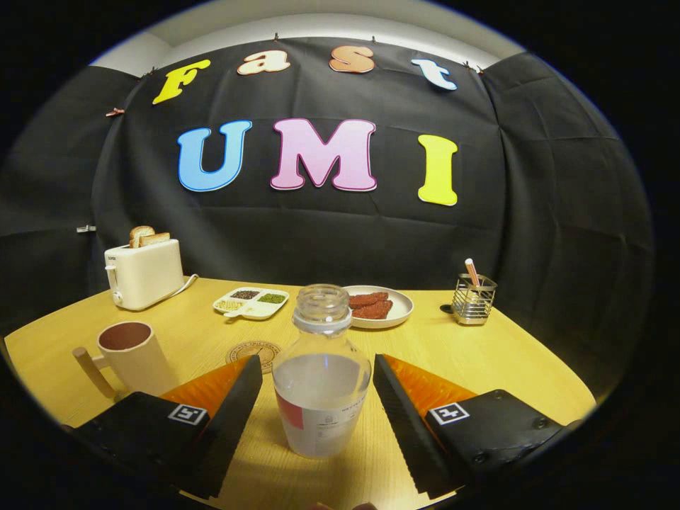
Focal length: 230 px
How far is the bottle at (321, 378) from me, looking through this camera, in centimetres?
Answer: roughly 11 cm
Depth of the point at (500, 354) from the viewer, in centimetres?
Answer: roughly 29 cm
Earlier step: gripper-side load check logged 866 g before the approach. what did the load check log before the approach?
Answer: The load check logged 866 g.
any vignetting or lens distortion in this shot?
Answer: Yes, it's a strong fisheye view with black corners and visibly curved edges.
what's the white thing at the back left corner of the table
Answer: It's a toaster with slices of bread sticking out of the top.
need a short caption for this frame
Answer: Fisheye view of a gripper over a wooden table set with several items, in front of a black curtain with colorful letters.
